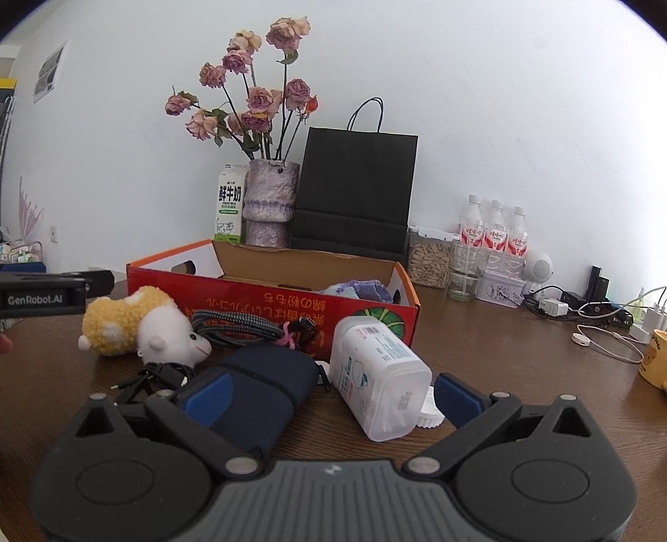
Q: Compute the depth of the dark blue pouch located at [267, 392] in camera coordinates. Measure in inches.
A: 7.4 in
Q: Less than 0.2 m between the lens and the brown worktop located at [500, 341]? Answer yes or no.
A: no
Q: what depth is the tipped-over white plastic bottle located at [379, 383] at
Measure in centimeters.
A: 19.1 cm
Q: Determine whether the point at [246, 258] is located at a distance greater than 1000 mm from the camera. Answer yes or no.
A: no
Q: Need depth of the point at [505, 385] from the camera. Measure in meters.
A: 0.298 m
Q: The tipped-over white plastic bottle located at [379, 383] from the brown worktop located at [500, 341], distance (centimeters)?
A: 31.4 cm
